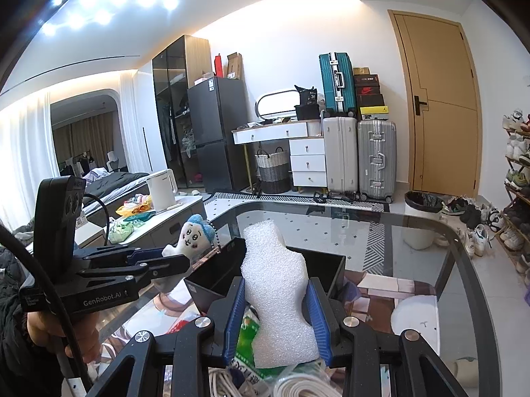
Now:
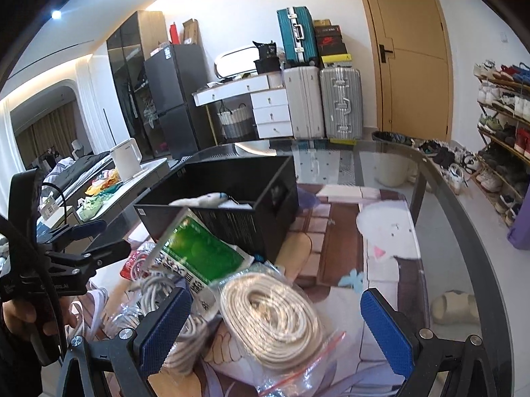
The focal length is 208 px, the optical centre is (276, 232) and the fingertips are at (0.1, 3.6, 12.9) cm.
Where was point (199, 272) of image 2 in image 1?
[257, 368]
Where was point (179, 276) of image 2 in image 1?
[238, 370]
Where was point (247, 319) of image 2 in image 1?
out of view
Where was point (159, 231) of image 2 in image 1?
[206, 305]
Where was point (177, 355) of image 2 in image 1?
out of view
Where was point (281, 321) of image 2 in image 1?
out of view
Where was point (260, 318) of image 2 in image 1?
out of view
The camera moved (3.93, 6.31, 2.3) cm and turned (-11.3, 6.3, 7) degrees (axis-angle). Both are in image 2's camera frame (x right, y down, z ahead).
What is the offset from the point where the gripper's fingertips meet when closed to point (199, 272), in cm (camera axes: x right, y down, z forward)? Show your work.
Match in image 1: (257, 368)
Lens distortion: too large to triangulate
Depth by eye ~ 15.9 cm
Right of the camera ~ -6.2 cm
Down from the camera ~ 3.3 cm
From the fingertips = (right, down, depth) - fingertips = (-6.2, 3.3, 15.9) - (0.1, 3.6, 12.9) = (-6.3, -0.3, 3.0) cm
Between the fingers? no
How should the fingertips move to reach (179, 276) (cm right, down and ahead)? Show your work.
Match in image 1: (238, 370)
Lens distortion: too large to triangulate
Depth by eye ~ 15.1 cm
Right of the camera ~ -7.8 cm
Down from the camera ~ 3.5 cm
From the fingertips = (right, down, depth) - fingertips = (-7.8, 3.5, 15.1) - (0.1, 3.6, 12.9) = (-7.9, -0.1, 2.2) cm
Between the fingers? no
